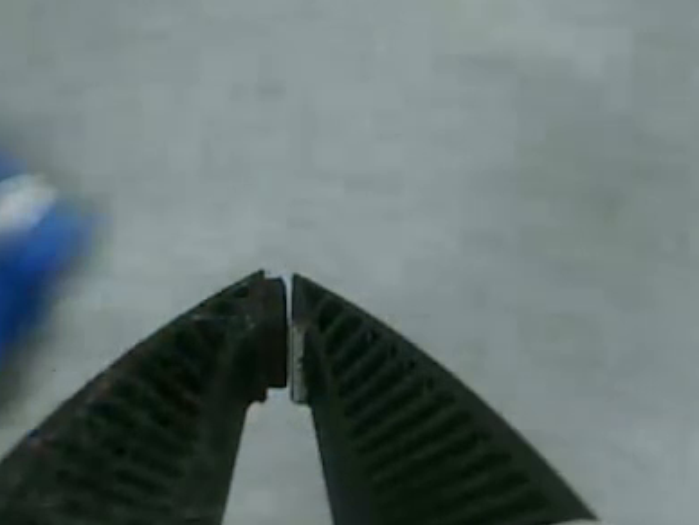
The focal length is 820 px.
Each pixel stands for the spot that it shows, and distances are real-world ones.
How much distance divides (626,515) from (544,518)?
0.272 m

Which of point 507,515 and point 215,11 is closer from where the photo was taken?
point 507,515

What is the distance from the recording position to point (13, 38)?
0.842 feet

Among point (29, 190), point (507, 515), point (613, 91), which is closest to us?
point (507, 515)

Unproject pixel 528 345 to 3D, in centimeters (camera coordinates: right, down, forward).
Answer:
(6.8, 3.1, 31.5)

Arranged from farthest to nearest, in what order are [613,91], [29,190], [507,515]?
[613,91], [29,190], [507,515]

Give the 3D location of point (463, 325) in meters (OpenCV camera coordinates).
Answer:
(0.042, 0.023, 0.307)

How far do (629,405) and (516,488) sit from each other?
0.844ft

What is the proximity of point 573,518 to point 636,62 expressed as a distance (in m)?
0.268

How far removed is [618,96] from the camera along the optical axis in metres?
0.316

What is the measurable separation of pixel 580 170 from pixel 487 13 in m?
0.070

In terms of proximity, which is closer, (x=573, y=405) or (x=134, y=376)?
(x=134, y=376)

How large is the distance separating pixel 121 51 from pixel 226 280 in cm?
8.5

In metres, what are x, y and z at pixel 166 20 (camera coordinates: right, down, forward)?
(-0.062, -0.081, 0.269)

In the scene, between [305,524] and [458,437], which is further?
[305,524]

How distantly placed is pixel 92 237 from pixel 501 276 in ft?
0.486

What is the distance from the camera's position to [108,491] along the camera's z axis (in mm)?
89

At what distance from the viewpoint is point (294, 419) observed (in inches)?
11.52

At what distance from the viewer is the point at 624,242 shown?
322 mm

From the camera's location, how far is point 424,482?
0.093 meters

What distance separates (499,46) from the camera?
30.1cm

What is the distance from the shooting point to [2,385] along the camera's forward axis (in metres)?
0.267

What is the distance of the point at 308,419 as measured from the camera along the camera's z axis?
0.963ft
